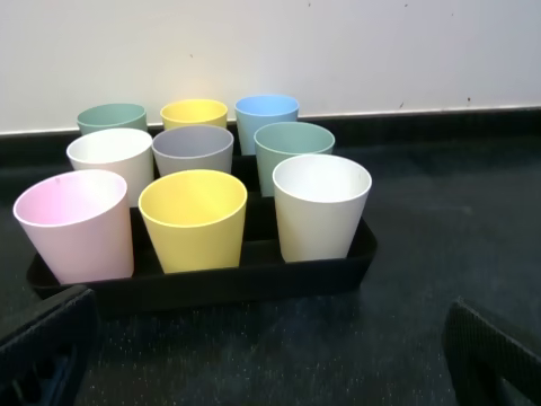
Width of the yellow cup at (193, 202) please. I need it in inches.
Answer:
~2.6 inches
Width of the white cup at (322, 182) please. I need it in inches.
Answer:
~2.5 inches
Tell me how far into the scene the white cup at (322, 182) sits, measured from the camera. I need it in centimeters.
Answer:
~30.5 centimeters
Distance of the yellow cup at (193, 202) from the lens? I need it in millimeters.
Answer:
~301 millimeters
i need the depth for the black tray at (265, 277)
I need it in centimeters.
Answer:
~26.9 centimeters
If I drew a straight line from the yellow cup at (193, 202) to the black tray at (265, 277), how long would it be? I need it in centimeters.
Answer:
~8.6 centimeters
